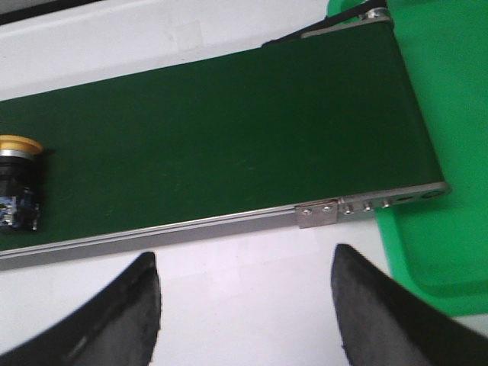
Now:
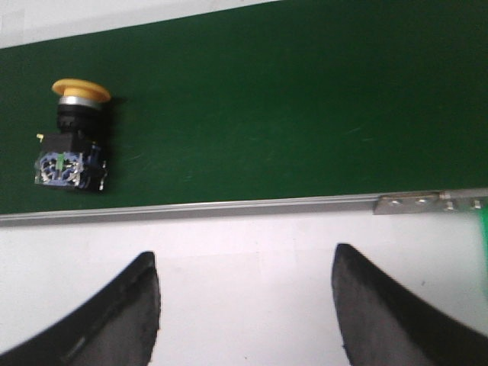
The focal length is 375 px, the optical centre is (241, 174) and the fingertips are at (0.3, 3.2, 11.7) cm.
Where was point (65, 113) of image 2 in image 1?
[1, 164]
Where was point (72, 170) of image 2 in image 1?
[7, 212]
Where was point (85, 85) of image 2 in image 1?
[19, 140]
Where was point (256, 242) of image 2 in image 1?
[204, 263]
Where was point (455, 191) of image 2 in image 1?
[348, 196]
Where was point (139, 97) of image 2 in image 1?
[71, 147]
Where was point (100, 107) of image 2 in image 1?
[33, 157]
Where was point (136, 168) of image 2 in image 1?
[65, 208]
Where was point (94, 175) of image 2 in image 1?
[27, 216]
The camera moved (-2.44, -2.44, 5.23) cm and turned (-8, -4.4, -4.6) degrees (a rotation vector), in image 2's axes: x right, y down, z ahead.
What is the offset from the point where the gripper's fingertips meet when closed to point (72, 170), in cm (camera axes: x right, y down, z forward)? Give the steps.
Same point in image 1: (7, 212)
Lens distortion: small
With the camera's turn undone = (7, 212) rotated by (8, 4.4, 4.6) degrees = (45, 142)
Disparity in y = 142 − 170 = -28 px
Pixels from centre = 142 − 174 = -32 px
Depth = (focal length × move down − pixels from centre × move ahead) / disparity = (375 × (-2.44) − (-32) × 5.23) / (-28) = (-915 − (-167.36)) / (-28) = -747.64 / (-28) = 26.7 cm
Right of the camera = (x − centre x) × depth / focal length = (72 − 241) × 26.7 / 375 = -12.0 cm
Down from the camera = (y − centre y) × depth / focal length = (170 − 174) × 26.7 / 375 = -0.3 cm
Offset = (right, down, depth) − fingertips = (-12.0, -0.3, 26.7) − (0.3, 3.2, 11.7) = (-12.3, -3.5, 15.0) cm
Would closing now pinch that exact spot? no
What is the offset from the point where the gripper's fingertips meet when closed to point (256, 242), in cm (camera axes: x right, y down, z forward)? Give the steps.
Same point in image 1: (204, 263)
Lens distortion: small
With the camera's turn undone = (204, 263) rotated by (8, 4.4, 4.6) degrees = (229, 207)
Disparity in y = 207 − 242 = -35 px
Pixels from centre = 207 − 174 = 33 px
Depth = (focal length × move down − pixels from centre × move ahead) / disparity = (375 × (-2.44) − 33 × 5.23) / (-35) = (-915 − 172.59) / (-35) = -1087.59 / (-35) = 31.1 cm
Right of the camera = (x − centre x) × depth / focal length = (256 − 241) × 31.1 / 375 = 1.2 cm
Down from the camera = (y − centre y) × depth / focal length = (242 − 174) × 31.1 / 375 = 5.6 cm
Offset = (right, down, depth) − fingertips = (1.2, 5.6, 31.1) − (0.3, 3.2, 11.7) = (0.9, 2.4, 19.4) cm
Would closing now pinch that exact spot? no
